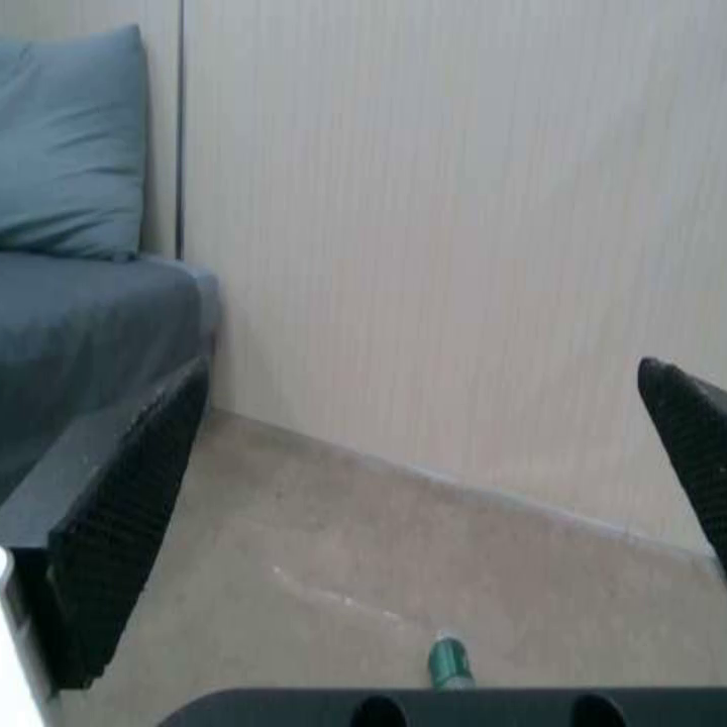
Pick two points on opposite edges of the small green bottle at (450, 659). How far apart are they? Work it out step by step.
True size ~ 4.9 cm
Edges: (428, 665), (467, 656)
Size in pixels = sqrt((467 - 428)**2 + (665 - 656)**2) = 40 px
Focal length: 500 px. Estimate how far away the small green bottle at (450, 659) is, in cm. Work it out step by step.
Depth = focal length * true size / size in pixels = 500 * 4.9 / 40 = 61.2 cm
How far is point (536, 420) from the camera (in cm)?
107.2
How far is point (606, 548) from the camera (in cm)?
100.4
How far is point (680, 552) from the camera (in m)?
1.029
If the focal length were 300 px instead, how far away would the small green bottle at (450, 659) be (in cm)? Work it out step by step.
Depth = focal length * true size / size in pixels = 300 * 4.9 / 40 = 36.8 cm
